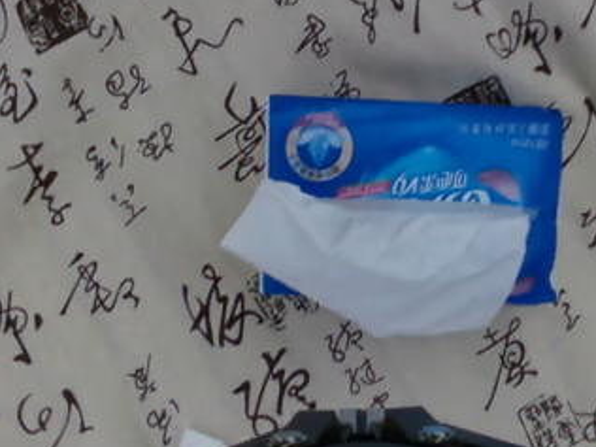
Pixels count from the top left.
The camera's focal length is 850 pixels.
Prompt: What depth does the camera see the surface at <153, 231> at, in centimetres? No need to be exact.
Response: 44 centimetres.

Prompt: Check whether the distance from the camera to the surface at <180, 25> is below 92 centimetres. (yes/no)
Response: Yes.

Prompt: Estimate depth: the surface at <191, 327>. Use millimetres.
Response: 439 millimetres.

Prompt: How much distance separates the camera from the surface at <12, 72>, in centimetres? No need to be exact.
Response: 43 centimetres.

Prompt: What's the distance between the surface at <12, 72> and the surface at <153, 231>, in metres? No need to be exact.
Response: 0.10 metres.

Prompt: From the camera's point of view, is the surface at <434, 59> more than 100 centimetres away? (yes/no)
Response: No.

